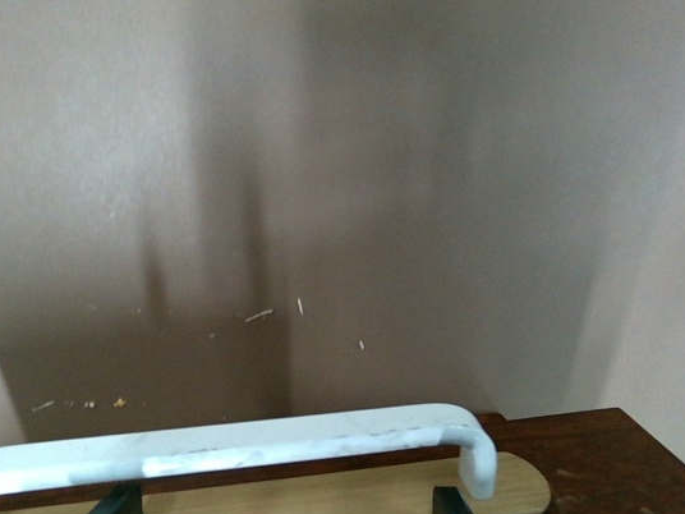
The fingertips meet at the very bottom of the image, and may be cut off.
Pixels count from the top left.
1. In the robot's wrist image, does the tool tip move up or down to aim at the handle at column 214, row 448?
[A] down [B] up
[B] up
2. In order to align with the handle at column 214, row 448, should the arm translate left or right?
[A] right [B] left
[B] left
